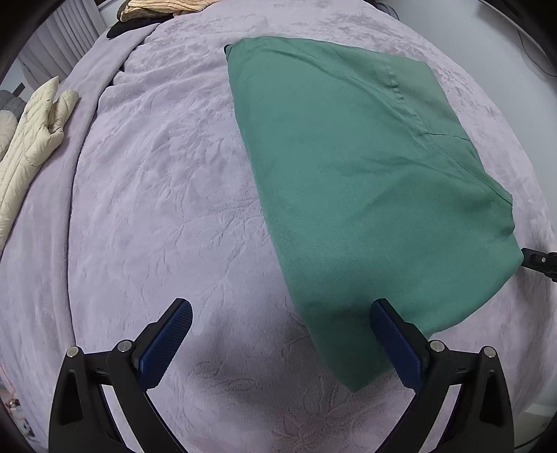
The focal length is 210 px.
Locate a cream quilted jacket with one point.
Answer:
(31, 146)

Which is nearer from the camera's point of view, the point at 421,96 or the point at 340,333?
the point at 340,333

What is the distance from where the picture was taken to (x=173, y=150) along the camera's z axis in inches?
7.93

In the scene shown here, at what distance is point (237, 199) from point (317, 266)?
0.10m

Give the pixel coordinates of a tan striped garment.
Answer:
(163, 8)

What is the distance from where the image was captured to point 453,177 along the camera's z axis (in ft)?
0.44

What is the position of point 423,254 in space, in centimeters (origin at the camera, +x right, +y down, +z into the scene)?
(9.4, 1.1, 11.7)

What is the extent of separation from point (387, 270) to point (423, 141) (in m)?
0.13

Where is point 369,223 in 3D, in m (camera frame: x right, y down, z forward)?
(0.054, -0.008, 0.122)

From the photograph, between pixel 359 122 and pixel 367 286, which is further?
pixel 359 122

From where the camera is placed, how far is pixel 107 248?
7.18 inches

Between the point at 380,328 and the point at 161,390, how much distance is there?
184 mm

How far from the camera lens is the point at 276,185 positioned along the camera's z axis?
0.14m

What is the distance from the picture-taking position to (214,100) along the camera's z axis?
213 mm

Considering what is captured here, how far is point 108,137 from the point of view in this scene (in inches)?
8.61

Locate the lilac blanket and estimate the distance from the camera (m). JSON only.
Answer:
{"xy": [156, 208], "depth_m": 0.185}

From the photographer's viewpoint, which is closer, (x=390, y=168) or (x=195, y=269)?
(x=390, y=168)

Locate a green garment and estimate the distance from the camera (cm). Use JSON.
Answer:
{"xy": [366, 181], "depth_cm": 13.1}

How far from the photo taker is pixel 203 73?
223 mm

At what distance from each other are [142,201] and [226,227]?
0.10m

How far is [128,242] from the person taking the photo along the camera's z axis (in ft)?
0.59
